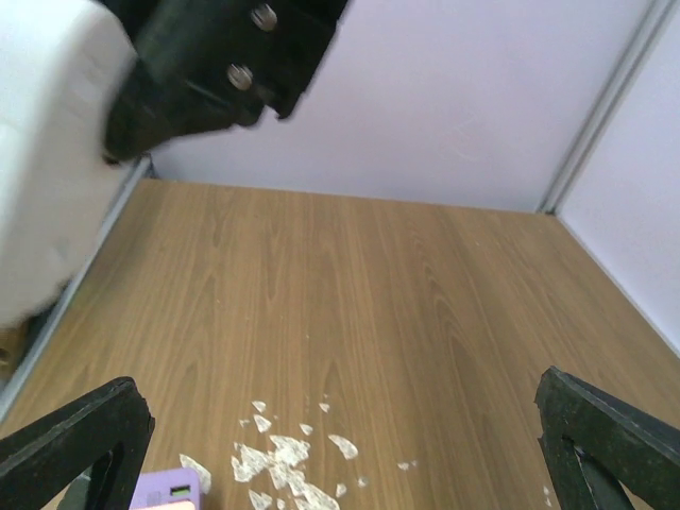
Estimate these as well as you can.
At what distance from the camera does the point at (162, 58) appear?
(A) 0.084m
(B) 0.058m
(A) 0.084m
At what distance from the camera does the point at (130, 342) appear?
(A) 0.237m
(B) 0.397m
(B) 0.397m
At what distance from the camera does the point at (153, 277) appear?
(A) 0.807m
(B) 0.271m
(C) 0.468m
(C) 0.468m
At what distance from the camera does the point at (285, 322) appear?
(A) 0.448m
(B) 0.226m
(A) 0.448m
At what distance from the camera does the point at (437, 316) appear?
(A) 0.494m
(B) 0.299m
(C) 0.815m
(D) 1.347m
(A) 0.494m
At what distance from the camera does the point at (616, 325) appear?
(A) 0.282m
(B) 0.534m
(B) 0.534m
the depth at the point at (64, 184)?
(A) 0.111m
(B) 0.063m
(B) 0.063m
